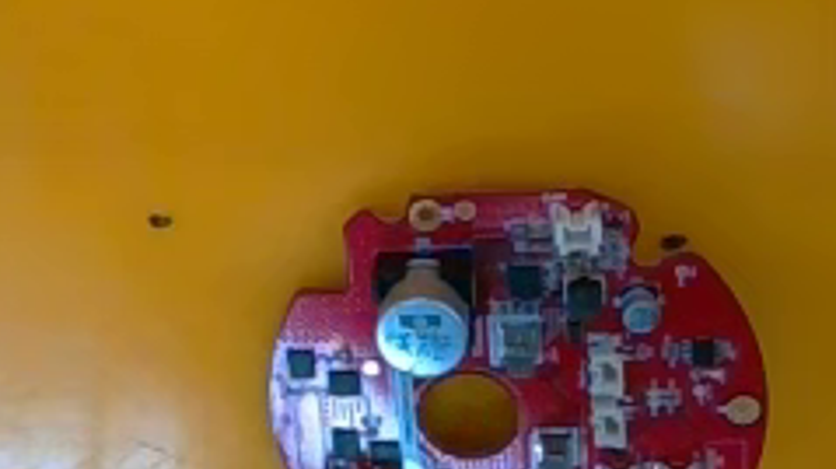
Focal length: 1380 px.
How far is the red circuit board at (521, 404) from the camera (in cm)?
25.2
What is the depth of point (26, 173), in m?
0.243
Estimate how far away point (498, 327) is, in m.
0.248
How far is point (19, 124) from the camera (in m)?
0.240
